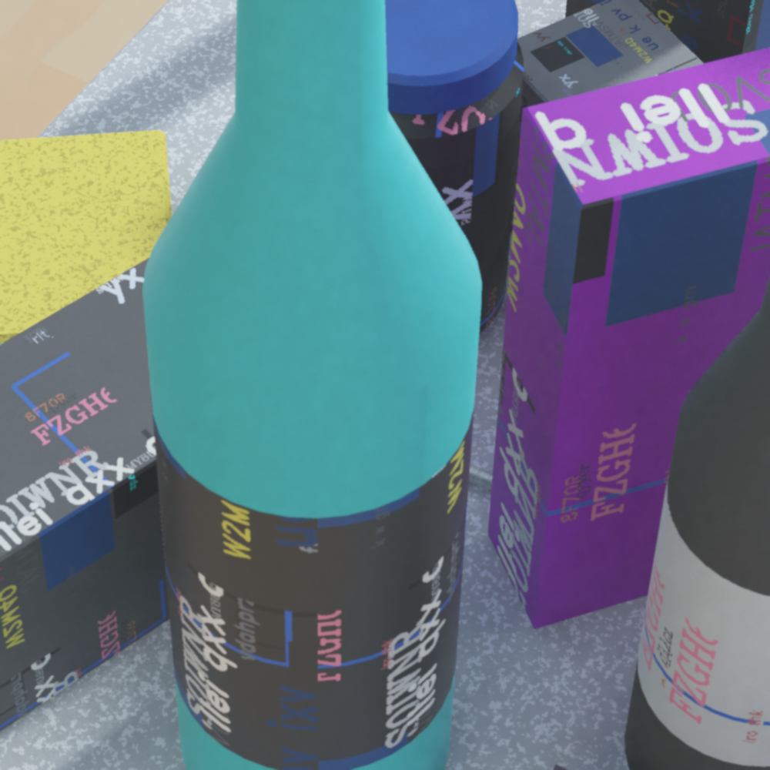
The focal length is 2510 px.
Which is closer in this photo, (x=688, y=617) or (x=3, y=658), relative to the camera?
(x=688, y=617)

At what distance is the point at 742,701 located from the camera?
632 mm

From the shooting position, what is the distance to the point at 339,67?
494mm

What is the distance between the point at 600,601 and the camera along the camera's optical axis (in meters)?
0.730

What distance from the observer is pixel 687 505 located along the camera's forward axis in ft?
1.960

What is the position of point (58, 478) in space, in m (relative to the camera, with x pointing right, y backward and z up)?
(-0.087, -0.667, -0.025)

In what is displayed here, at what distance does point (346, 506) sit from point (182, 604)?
0.251 feet

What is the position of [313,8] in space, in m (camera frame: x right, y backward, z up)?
(-0.014, -0.481, 0.072)

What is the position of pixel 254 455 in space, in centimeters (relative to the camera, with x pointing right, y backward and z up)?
(-2.9, -55.2, -1.5)

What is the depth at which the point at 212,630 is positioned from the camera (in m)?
0.615

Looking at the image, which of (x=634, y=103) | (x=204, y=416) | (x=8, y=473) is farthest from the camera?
(x=8, y=473)

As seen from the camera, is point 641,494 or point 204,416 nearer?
point 204,416

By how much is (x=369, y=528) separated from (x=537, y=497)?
126mm

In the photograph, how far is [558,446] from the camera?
0.663 m

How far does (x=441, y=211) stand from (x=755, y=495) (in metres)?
0.101

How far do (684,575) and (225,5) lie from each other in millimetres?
364

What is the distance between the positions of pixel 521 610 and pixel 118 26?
126.6cm

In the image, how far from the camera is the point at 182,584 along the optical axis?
2.016 ft

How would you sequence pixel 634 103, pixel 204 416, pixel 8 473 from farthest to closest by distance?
pixel 8 473 → pixel 634 103 → pixel 204 416

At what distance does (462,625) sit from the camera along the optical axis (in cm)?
72.9

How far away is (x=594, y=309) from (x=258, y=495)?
4.35 inches

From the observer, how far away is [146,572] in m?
0.703
